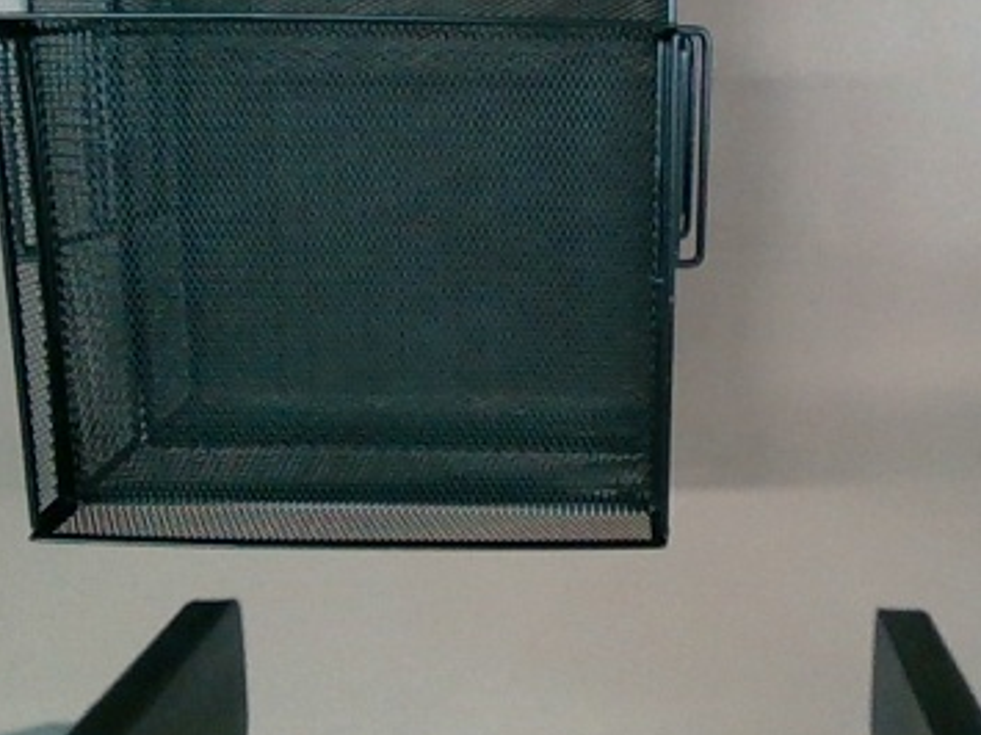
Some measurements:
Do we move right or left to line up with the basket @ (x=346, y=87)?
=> Left.
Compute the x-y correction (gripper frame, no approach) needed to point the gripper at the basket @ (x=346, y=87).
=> 5.1 inches to the left, 3.7 inches up.
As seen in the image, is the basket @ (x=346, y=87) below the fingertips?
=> No.
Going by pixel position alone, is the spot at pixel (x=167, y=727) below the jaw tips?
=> Yes.
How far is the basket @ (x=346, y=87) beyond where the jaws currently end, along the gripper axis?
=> 14.7 inches.
